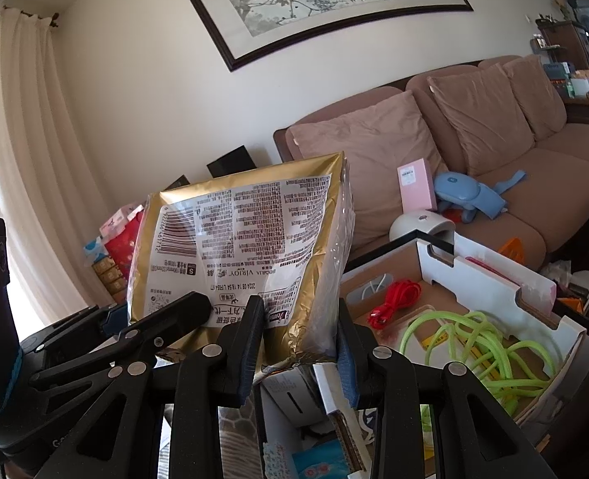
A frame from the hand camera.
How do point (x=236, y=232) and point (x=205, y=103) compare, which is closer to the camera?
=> point (x=236, y=232)
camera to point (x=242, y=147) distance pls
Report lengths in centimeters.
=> 100.4
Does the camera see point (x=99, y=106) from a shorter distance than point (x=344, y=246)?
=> no
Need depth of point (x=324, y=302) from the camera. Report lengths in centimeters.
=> 9.3
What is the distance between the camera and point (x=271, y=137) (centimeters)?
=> 115.0
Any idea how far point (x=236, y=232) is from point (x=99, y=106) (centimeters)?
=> 153.8
